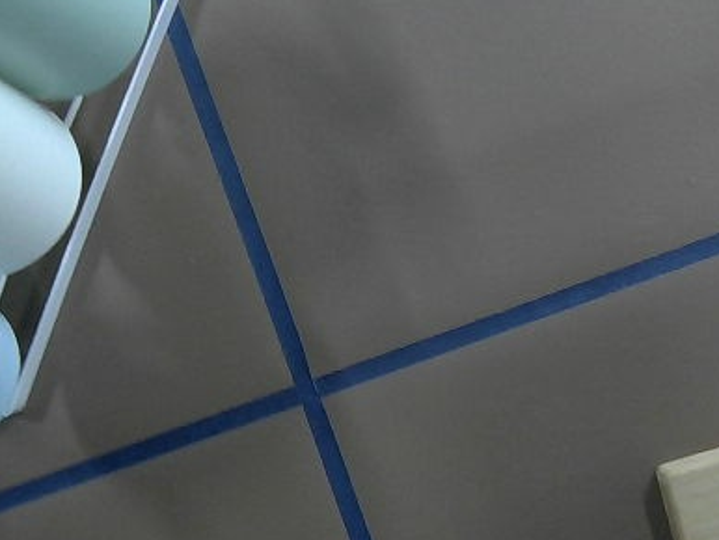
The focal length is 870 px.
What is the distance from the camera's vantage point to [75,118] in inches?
16.60

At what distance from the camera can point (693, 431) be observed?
41.0cm

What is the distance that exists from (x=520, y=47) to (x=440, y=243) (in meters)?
0.102

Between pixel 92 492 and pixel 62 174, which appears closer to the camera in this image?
pixel 62 174

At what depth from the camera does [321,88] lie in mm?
418

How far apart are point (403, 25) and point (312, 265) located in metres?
0.124

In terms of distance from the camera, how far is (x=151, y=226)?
42.1 cm

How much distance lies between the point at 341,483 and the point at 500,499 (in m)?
0.076

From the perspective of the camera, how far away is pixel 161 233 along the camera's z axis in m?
0.421

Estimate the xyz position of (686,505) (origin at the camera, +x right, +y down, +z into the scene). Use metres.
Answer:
(0.151, 0.109, 0.396)

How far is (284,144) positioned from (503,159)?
0.348ft

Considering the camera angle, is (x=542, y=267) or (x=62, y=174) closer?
(x=62, y=174)

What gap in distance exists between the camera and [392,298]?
1.367 feet

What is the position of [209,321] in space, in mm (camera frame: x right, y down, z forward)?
(-72, 25, 419)

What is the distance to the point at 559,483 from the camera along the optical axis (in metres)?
0.412

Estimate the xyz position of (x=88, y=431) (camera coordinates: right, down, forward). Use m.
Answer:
(-0.130, 0.077, 0.421)

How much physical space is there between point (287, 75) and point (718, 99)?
207 mm

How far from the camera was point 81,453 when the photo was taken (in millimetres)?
421

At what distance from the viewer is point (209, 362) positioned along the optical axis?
0.419m

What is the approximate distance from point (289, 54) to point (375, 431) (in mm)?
186
